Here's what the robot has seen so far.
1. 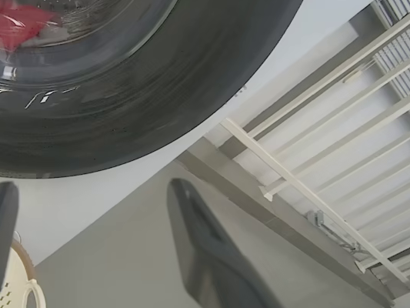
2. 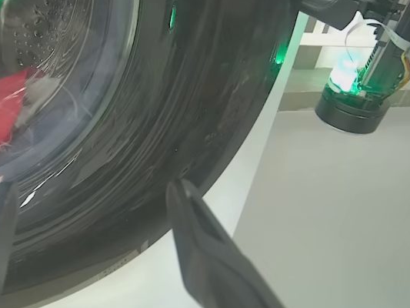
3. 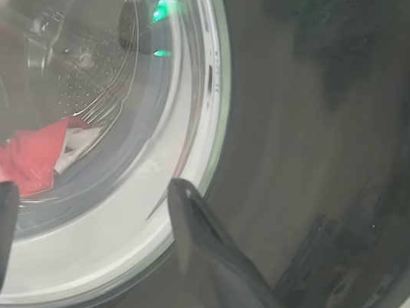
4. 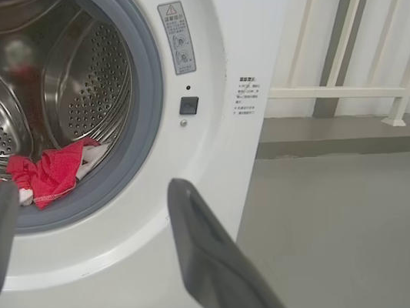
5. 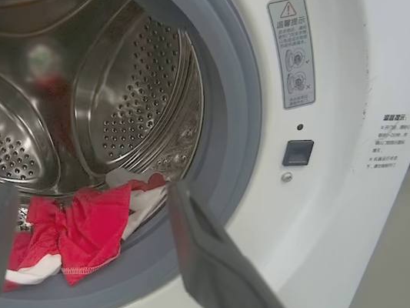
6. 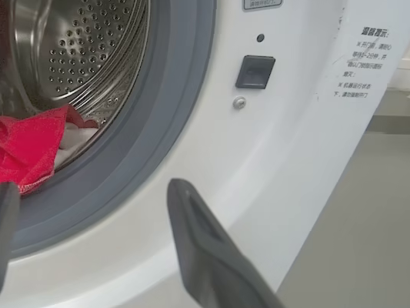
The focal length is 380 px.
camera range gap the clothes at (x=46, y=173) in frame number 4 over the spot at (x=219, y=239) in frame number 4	0.414 m
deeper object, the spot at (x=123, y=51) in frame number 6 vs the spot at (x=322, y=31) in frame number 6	the spot at (x=123, y=51) in frame number 6
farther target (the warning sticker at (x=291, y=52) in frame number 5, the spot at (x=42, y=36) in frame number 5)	the spot at (x=42, y=36) in frame number 5
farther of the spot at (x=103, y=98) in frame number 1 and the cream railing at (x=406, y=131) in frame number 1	the cream railing at (x=406, y=131) in frame number 1
